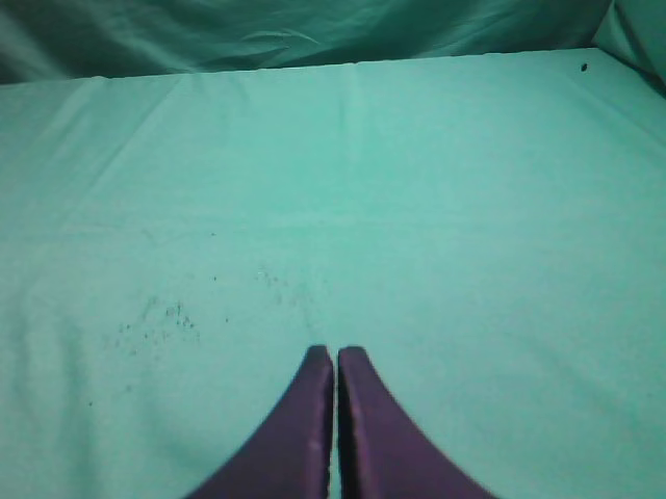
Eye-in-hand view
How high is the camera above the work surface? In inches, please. 9.2
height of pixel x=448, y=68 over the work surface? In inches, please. 0.0
